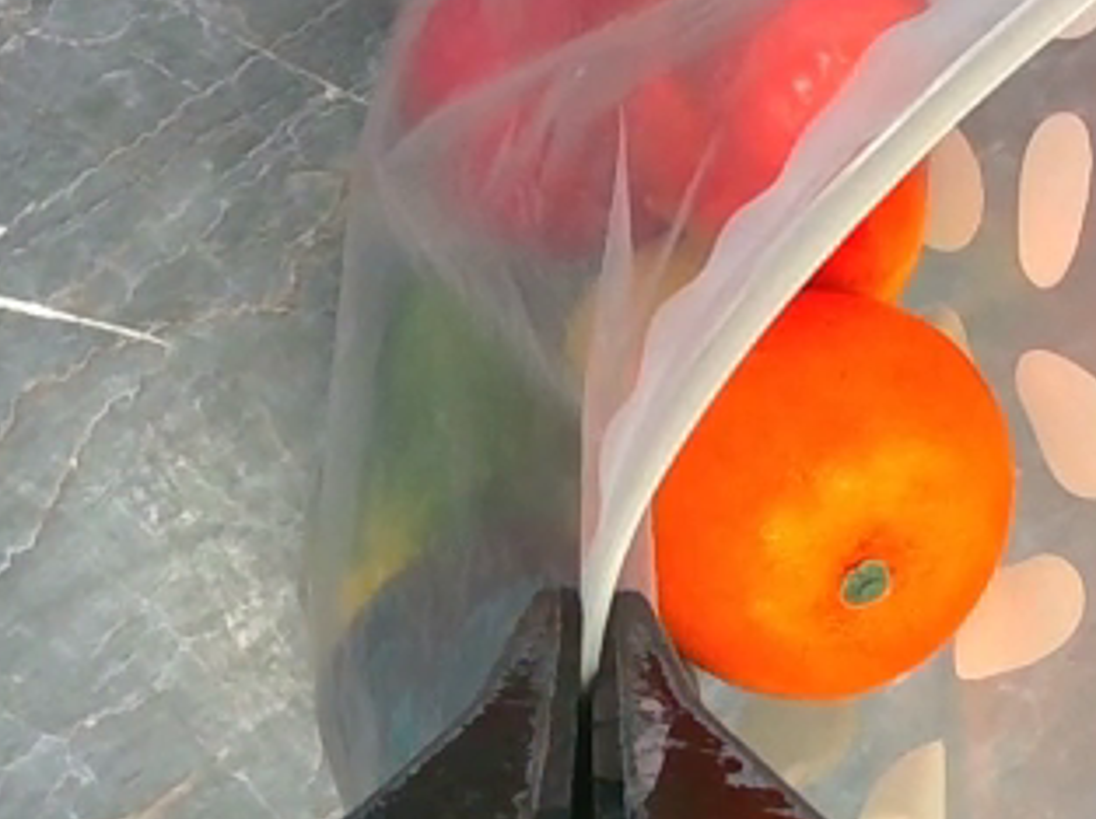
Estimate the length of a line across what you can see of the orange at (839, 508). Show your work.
Actual size ≈ 7.5 cm
Edges: (729, 680), (947, 342)
Size in the image = √((947 - 729)² + (680 - 342)²) = 402 px
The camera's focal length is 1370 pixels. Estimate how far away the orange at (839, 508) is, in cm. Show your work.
Distance = focal length × actual size / size in the image = 1370 × 7.5 / 402 = 25.6 cm
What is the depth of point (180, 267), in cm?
34.4
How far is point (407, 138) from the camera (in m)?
0.33
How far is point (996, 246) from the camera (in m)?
0.37
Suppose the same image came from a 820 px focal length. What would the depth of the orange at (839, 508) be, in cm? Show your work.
Distance = focal length × actual size / size in the image = 820 × 7.5 / 402 = 15.3 cm
